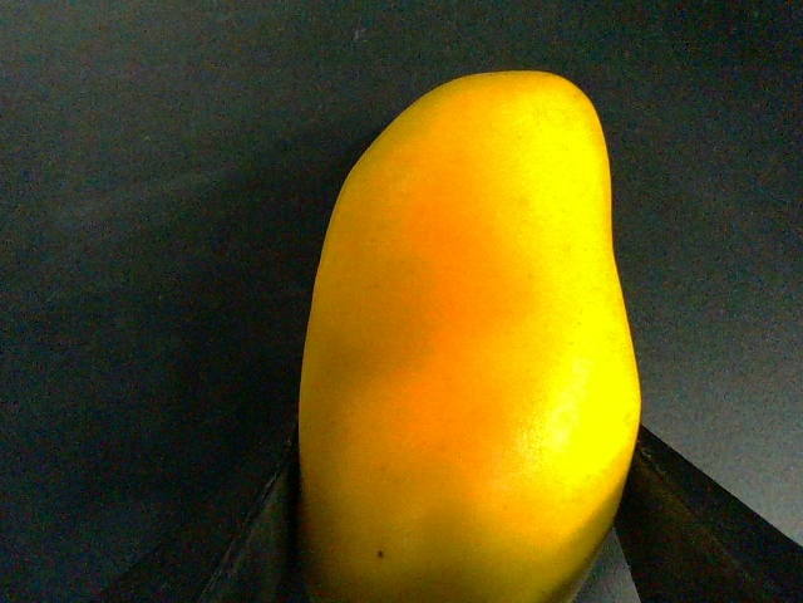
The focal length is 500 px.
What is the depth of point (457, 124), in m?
0.082
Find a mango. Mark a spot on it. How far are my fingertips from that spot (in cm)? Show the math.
Where the fingertips would meet: pixel (441, 419), depth ≈ 10.0 cm
Mango: pixel (469, 402), depth ≈ 6.7 cm
Ahead = object depth - fingertip depth = 6.7 - 10.0 = -3.3 cm
Right of the fingertips ≈ 0.1 cm
Down from the fingertips ≈ -1.0 cm
Total distance = sqrt(ahead^2 + right^2 + down^2) = sqrt((-3.3)^2 + 0.1^2 + (-1.0)^2) = 3.4 cm
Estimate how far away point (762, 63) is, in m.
0.147
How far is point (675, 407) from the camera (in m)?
0.120
